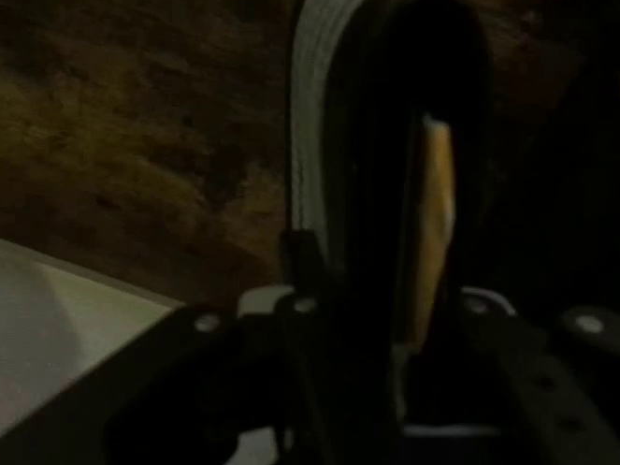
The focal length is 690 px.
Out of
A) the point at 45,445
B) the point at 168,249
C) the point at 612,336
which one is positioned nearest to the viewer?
the point at 45,445

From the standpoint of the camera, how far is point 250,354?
12.0 centimetres

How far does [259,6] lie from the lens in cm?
41.1

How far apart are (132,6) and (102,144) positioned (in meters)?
0.09

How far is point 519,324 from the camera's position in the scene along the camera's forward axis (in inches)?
5.07

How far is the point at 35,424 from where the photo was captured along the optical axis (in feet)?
0.30

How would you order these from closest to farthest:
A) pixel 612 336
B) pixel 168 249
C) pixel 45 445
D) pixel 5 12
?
pixel 45 445, pixel 612 336, pixel 5 12, pixel 168 249

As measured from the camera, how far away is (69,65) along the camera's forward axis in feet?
1.40

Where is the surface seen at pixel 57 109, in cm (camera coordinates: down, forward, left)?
(-8.2, 44.0, 16.9)

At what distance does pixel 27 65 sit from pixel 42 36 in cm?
2.2

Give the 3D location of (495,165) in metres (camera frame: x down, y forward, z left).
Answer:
(-0.043, 0.453, -0.116)

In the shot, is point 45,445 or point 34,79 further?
point 34,79

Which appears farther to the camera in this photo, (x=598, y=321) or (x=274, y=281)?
(x=274, y=281)

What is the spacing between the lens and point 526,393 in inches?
3.92

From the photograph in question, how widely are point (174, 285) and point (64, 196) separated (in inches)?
4.03

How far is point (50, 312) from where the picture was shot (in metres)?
0.47

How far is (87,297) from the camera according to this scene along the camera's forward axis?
0.50m

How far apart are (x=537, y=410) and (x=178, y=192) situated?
391 mm

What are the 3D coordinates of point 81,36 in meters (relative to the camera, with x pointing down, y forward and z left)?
(-0.124, 0.420, 0.145)

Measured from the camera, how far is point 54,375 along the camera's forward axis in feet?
1.39

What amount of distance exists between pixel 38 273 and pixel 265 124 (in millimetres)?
210

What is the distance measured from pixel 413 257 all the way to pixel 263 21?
1.058 ft
